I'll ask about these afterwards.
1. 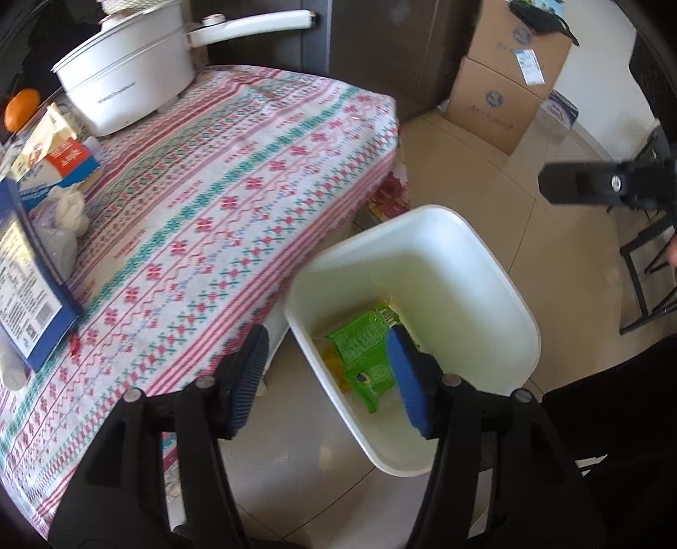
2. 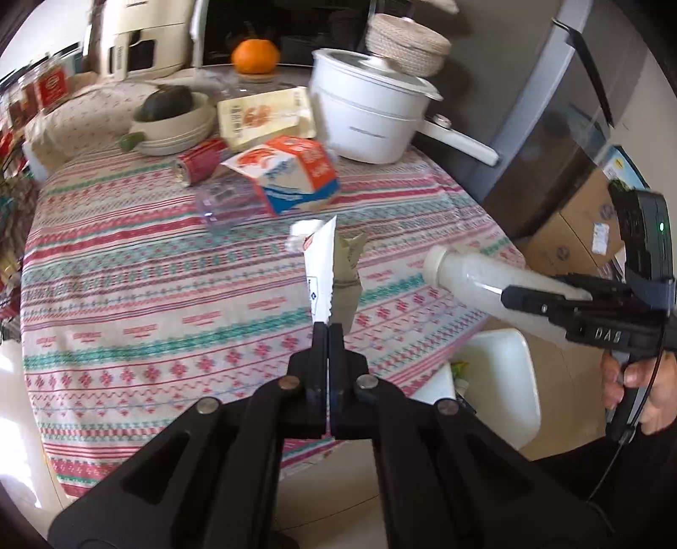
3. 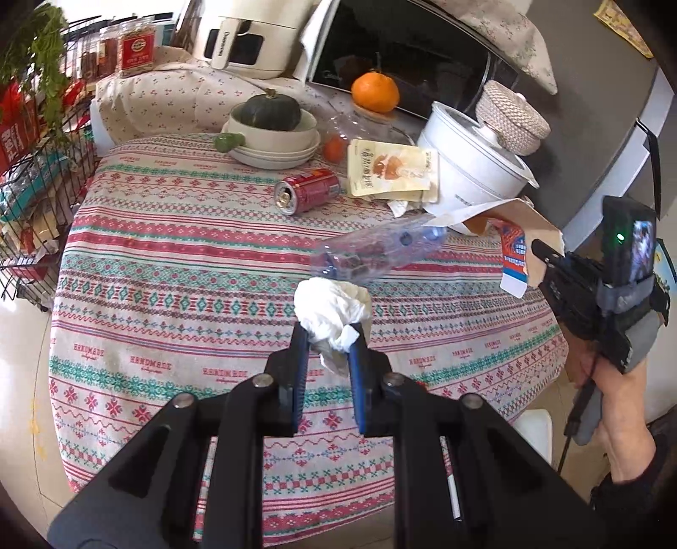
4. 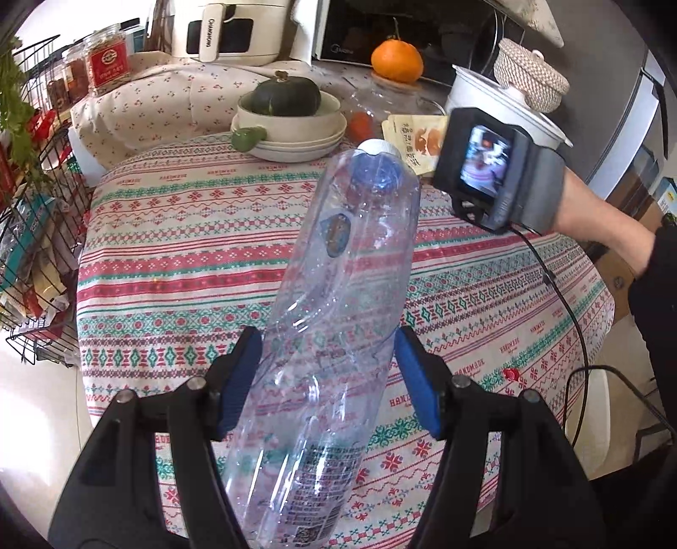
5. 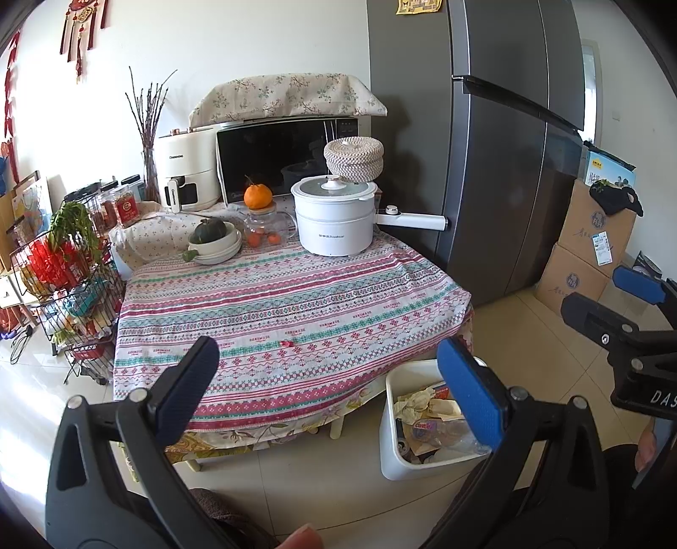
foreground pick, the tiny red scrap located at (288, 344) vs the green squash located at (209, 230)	tiny red scrap
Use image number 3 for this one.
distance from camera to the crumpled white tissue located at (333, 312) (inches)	4.9
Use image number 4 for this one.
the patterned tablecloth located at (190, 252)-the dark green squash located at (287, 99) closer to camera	patterned tablecloth
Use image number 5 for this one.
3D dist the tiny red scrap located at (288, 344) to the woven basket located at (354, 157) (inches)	18.7
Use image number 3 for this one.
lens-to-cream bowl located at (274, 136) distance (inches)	13.3
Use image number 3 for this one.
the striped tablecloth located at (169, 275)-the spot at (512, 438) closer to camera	spot at (512, 438)
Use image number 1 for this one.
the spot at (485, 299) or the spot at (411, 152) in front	spot at (485, 299)
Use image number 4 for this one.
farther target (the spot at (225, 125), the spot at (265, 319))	spot at (225, 125)
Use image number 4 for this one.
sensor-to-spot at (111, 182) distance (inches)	10.4
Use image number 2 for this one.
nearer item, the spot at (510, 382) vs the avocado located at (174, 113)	avocado located at (174, 113)
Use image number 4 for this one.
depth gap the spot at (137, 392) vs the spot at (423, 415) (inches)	2.8
